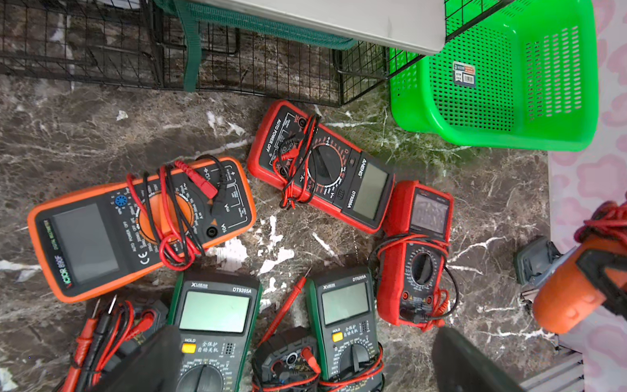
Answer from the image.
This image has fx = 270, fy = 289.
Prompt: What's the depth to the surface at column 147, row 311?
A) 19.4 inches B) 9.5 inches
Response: B

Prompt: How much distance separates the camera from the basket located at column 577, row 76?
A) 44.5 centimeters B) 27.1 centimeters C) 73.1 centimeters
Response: A

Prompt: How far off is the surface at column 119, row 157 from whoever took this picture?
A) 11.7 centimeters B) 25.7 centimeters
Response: B

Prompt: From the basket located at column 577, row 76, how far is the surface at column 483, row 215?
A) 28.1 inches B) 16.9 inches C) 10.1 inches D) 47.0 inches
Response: C

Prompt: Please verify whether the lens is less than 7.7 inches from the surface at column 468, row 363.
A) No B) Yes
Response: B

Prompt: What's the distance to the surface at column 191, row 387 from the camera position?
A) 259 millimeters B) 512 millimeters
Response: A

